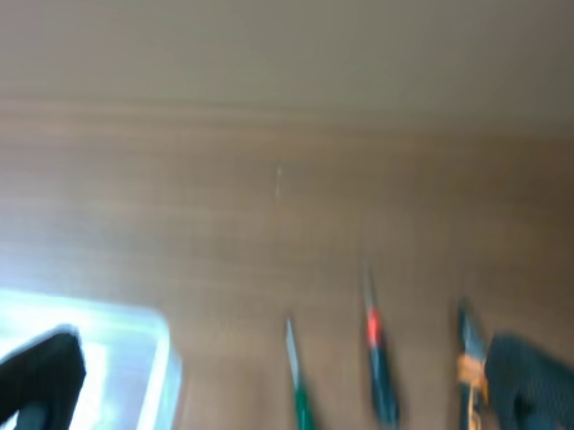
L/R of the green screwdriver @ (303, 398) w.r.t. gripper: right
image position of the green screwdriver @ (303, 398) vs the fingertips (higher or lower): lower
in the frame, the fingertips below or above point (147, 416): above
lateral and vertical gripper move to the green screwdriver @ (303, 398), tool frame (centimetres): 1.4 right and 24.6 down
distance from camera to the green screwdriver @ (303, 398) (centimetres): 37.0
